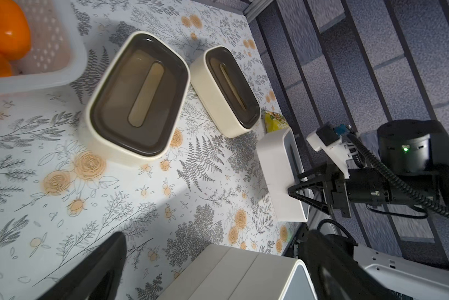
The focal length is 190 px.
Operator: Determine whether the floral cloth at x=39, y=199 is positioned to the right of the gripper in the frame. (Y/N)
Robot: N
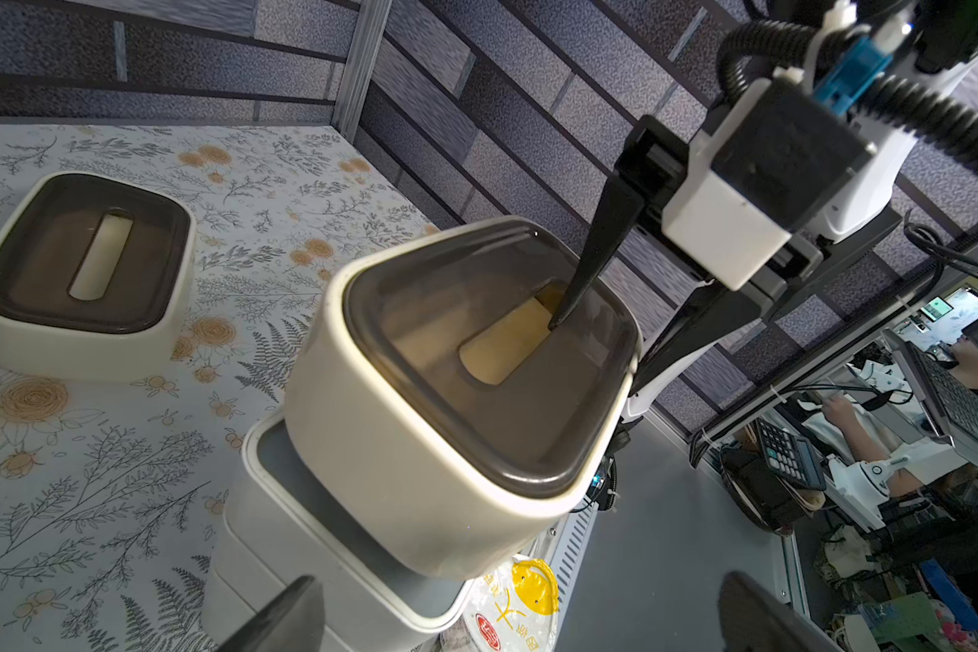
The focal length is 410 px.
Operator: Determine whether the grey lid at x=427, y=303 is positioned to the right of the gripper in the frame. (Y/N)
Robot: N
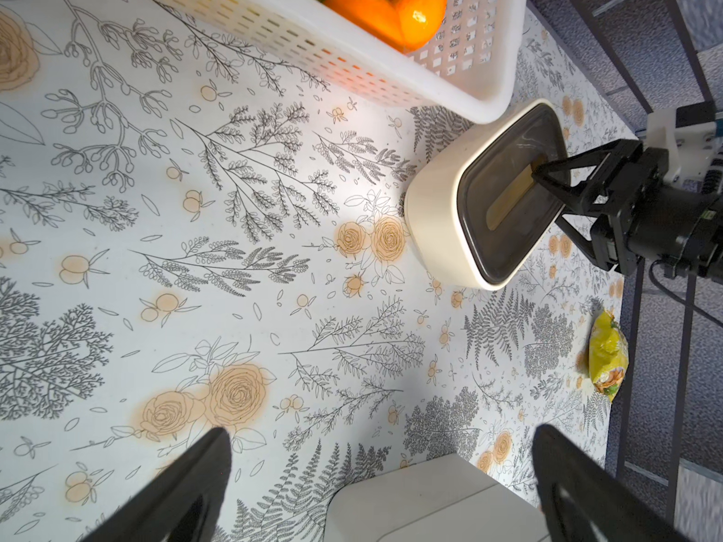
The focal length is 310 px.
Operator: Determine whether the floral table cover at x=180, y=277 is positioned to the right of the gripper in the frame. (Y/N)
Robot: N
